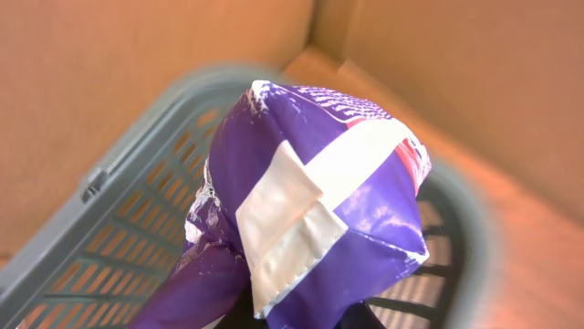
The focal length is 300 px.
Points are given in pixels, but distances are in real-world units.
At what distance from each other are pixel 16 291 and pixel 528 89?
0.63 m

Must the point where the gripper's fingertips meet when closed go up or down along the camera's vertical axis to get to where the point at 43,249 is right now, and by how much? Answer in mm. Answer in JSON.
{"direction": "down", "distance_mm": 26}

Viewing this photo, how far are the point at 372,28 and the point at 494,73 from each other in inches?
8.62

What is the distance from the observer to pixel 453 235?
0.24m

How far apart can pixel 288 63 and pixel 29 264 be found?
0.55 metres

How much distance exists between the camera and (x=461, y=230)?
23.3 centimetres

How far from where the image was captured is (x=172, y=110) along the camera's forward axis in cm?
25.4

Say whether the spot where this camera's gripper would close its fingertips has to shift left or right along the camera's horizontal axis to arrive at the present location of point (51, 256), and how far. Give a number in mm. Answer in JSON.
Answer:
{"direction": "left", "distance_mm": 179}

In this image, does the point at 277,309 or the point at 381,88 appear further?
the point at 381,88

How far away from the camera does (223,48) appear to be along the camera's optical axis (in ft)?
1.45

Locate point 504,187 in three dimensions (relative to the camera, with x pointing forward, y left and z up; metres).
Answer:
(0.564, -0.405, -0.042)

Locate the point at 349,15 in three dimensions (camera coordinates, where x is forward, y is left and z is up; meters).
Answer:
(0.564, -0.108, 0.286)

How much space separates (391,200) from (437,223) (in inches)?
8.30

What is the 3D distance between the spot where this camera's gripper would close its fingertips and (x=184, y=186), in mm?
273

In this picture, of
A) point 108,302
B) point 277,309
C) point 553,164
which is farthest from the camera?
point 553,164

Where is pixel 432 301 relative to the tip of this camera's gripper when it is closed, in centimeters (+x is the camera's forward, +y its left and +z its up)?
(13.2, -10.9, -7.1)

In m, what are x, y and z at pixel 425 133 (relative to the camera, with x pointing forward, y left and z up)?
(0.598, -0.268, 0.065)

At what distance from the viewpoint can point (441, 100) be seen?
1.826 ft

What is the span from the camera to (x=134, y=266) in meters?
0.33

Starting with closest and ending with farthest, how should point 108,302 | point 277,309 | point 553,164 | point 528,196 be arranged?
point 277,309, point 108,302, point 553,164, point 528,196

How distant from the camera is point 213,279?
0.07m

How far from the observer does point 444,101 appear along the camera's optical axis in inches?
21.80

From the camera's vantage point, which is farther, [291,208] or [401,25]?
[401,25]

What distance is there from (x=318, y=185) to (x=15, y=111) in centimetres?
33.2

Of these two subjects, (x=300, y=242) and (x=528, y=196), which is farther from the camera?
(x=528, y=196)

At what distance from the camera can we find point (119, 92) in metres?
0.34

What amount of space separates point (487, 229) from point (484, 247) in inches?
0.59
